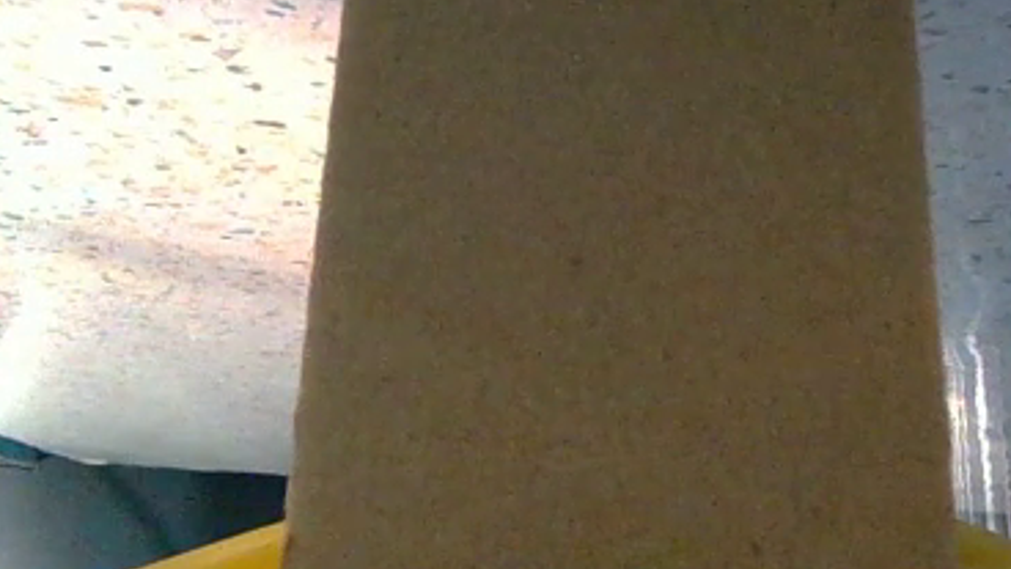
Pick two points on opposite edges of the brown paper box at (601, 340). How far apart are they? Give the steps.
Real span ≈ 4.2 cm
Edges: (309, 340), (938, 340)
Span in the image = 938 − 309 = 629 px
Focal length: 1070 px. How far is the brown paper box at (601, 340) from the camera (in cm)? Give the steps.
Distance = focal length × real span / span in the image = 1070 × 4.2 / 629 = 7.1 cm
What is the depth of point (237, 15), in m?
0.119
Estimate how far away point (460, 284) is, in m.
0.071
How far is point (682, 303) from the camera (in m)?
0.071
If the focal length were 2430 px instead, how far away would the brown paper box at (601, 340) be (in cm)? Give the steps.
Distance = focal length × real span / span in the image = 2430 × 4.2 / 629 = 16.2 cm
